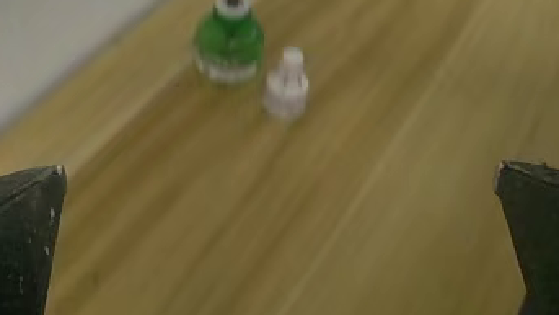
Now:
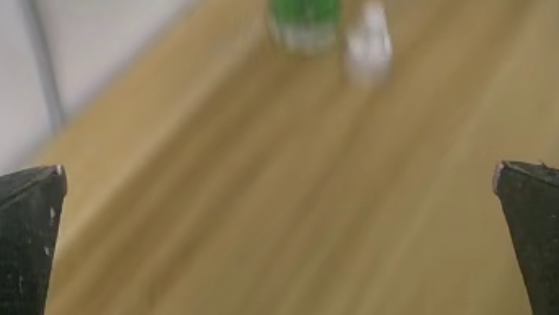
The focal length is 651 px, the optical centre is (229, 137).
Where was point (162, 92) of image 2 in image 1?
[87, 115]
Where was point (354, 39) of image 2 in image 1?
[273, 76]
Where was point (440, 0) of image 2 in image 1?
[359, 43]
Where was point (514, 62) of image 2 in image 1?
[421, 106]
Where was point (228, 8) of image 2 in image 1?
[159, 37]
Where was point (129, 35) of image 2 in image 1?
[59, 57]
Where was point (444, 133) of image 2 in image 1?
[351, 169]
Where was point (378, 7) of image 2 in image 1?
[301, 46]
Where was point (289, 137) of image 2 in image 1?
[205, 166]
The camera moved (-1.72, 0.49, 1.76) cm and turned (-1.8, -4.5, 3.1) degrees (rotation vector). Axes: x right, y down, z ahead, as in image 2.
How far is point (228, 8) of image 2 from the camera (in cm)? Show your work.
Match in image 1: (159, 37)
Lens distortion: small
With the camera's turn undone = (159, 37) rotated by (1.8, 4.5, -3.1) degrees = (204, 19)
Parallax in x = 204 - 228 = -24 px
Pixels from centre = 204 - 229 = -25 px
Depth = (focal length * move right - pixels from centre * move ahead) / parallax = (651 * (-1.72) - (-25) * 1.76) / (-24) = (-1119.72 - (-44)) / (-24) = -1075.72 / (-24) = 44.8 cm
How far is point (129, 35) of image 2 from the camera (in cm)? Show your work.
Match in image 1: (59, 57)
Lens distortion: small
With the camera's turn undone = (59, 57) rotated by (1.8, 4.5, -3.1) degrees = (107, 46)
Parallax in x = 107 - 129 = -22 px
Pixels from centre = 107 - 229 = -122 px
Depth = (focal length * move right - pixels from centre * move ahead) / parallax = (651 * (-1.72) - (-122) * 1.76) / (-22) = (-1119.72 - (-214.72)) / (-22) = -905 / (-22) = 41.1 cm
